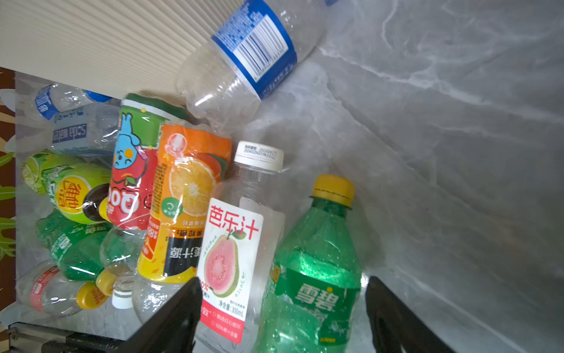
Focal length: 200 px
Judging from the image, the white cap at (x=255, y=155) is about 4 cm long.
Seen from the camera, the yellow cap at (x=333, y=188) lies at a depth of 14 cm.
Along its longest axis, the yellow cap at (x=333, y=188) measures 3 cm.
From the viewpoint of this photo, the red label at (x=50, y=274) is 26 cm away.
